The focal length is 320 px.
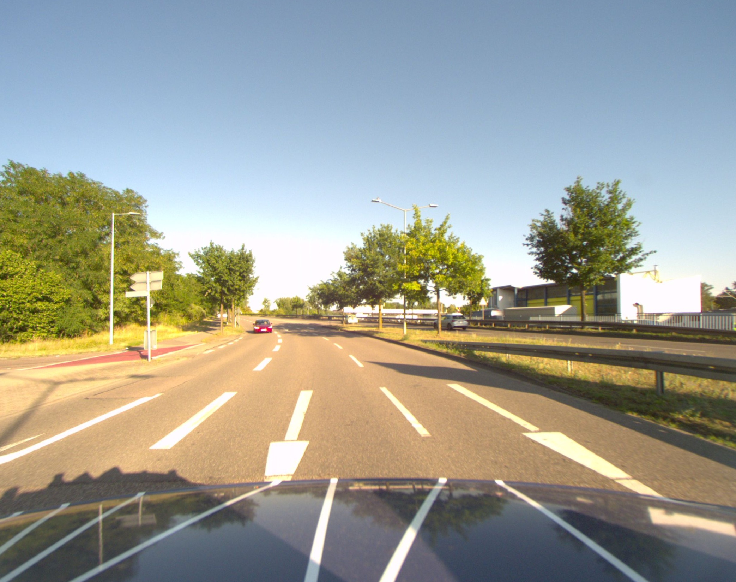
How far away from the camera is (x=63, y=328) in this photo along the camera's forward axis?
1883cm

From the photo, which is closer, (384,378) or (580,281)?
(384,378)

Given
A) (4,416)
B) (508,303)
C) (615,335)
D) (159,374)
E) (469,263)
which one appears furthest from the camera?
(508,303)

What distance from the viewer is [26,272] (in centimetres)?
1853

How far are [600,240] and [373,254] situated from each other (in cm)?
1531

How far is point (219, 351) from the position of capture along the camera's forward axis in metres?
15.7

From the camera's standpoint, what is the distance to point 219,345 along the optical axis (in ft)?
65.6

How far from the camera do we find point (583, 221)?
21.9 m

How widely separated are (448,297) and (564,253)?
8174 mm

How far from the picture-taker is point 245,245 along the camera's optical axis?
26.8 metres

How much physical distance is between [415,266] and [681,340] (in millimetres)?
12696

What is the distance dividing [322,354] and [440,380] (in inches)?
278

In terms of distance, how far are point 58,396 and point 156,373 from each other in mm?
3225

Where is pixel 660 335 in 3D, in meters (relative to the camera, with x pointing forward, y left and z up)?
(17.82, -14.61, -2.34)

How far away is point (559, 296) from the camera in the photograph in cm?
4220

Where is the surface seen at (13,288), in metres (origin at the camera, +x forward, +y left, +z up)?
(16.44, 20.42, 0.17)

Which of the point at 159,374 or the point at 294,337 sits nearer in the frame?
the point at 159,374

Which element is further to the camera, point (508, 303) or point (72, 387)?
point (508, 303)

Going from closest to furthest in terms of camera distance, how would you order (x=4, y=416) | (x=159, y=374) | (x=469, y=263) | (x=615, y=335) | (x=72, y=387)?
(x=4, y=416) < (x=72, y=387) < (x=159, y=374) < (x=469, y=263) < (x=615, y=335)

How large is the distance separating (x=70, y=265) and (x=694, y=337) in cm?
3720

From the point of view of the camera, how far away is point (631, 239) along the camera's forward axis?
2201 centimetres

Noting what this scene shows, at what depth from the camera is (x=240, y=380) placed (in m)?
8.38

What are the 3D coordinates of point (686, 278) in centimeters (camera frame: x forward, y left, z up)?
(3856, -3369, 110)
